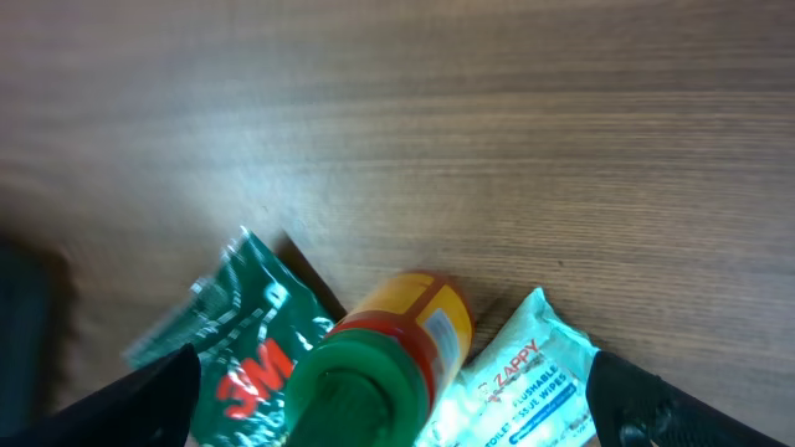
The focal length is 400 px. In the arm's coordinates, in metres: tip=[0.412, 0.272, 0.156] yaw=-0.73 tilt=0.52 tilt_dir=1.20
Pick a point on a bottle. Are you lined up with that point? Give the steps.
Bottle: at (374, 374)
Spot straight below the gripper: (437, 305)
Gap right in the picture ≈ -0.016 m
Gap up in the picture ≈ -0.016 m
Picture right, in the arm's axes = (cos(yaw), sin(yaw)) = (cos(-0.73), sin(-0.73)) = (0.745, -0.667)
Picture up, in the arm's axes = (-sin(yaw), cos(yaw)) = (0.667, 0.745)
Move = gap right · picture right + gap up · picture up = -0.016 · (0.745, -0.667) + (-0.016) · (0.667, 0.745) = (-0.023, -0.001) m
New position = tip + move = (0.412, 0.272) + (-0.023, -0.001) = (0.389, 0.271) m
Distance to move = √((-0.023)² + (-0.001)²) = 0.023 m
Lined up (within 0.02 m)? 0.023 ≥ 0.02, so no
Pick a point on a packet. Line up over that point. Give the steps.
Packet: at (252, 320)
Spot straight below the gripper: (437, 305)
Gap right in the picture ≈ -0.130 m
Gap up in the picture ≈ -0.023 m
Picture right, in the arm's axes = (cos(yaw), sin(yaw)) = (cos(-0.73), sin(-0.73)) = (0.745, -0.667)
Picture up, in the arm's axes = (-sin(yaw), cos(yaw)) = (0.667, 0.745)
Move = gap right · picture right + gap up · picture up = -0.130 · (0.745, -0.667) + (-0.023) · (0.667, 0.745) = (-0.112, 0.070) m
New position = tip + move = (0.412, 0.272) + (-0.112, 0.070) = (0.300, 0.342) m
Distance to move = √((-0.112)² + 0.070²) = 0.132 m
Lined up before moving (within 0.02 m)? 0.132 ≥ 0.02, so no
